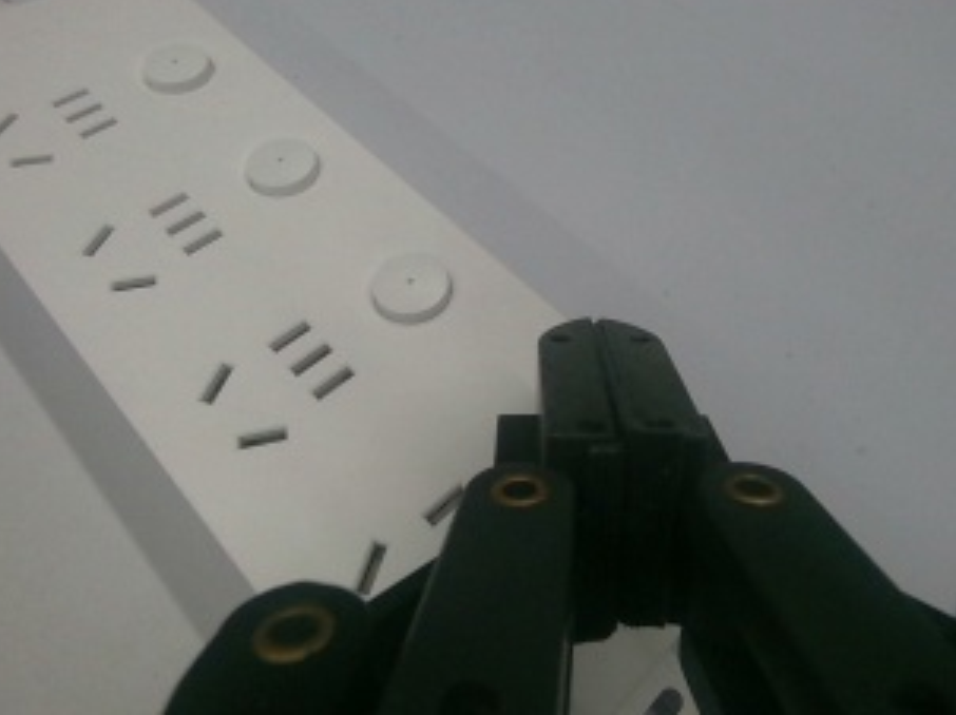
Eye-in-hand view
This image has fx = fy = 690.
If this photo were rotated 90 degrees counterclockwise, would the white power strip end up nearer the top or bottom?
bottom
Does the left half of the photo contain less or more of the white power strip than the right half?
more
